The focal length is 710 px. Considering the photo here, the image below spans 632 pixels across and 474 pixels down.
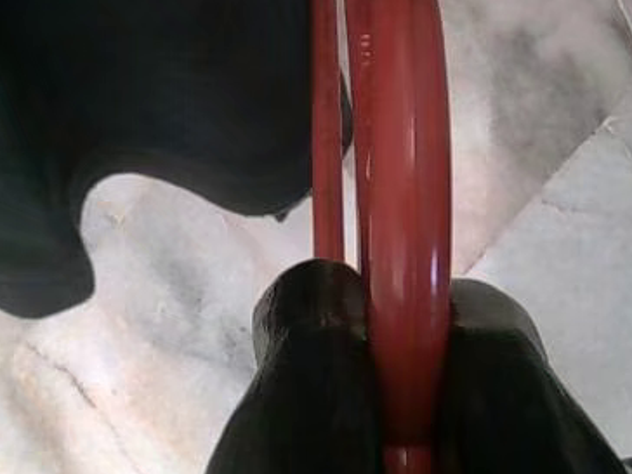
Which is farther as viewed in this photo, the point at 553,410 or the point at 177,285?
the point at 177,285

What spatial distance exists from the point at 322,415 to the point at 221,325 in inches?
24.45

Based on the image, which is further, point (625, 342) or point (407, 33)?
point (625, 342)

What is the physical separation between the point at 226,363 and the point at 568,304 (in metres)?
0.322

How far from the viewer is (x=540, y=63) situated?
26.30 inches

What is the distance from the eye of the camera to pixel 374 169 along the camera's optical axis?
0.073 m

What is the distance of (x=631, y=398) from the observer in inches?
24.74

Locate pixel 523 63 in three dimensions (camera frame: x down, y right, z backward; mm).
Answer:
(-166, 199, -670)

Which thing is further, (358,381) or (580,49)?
(580,49)

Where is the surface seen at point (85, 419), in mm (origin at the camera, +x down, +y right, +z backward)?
(176, -221, -681)

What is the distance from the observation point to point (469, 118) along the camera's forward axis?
2.194 ft

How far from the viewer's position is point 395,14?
7.1cm

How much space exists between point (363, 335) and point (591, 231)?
0.624m

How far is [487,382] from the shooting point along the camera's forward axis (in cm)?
6.8

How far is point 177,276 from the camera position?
683 millimetres

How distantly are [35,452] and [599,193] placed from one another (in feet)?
1.933

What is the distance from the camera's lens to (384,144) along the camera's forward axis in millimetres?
72

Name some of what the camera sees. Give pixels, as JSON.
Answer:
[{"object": "red hanger", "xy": [407, 125]}]
